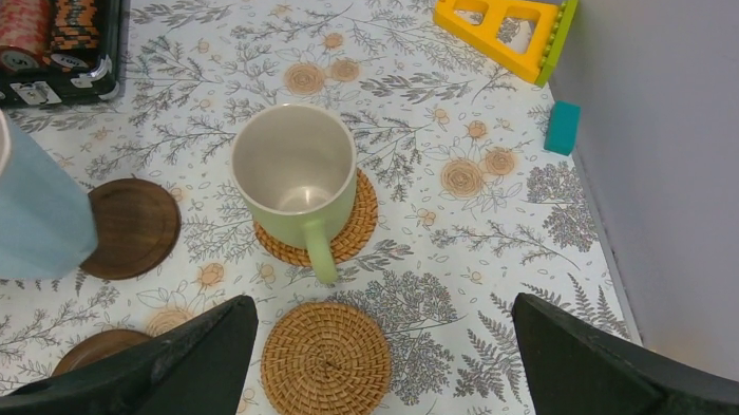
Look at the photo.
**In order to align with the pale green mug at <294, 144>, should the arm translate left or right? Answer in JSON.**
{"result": "left"}

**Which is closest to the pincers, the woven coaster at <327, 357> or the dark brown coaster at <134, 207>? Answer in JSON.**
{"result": "woven coaster"}

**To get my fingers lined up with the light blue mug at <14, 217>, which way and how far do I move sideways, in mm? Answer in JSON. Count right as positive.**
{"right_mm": -197}

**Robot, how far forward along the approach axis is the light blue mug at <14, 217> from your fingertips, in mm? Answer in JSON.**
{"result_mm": 85}

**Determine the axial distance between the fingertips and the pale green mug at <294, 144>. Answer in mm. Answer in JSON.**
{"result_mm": 188}

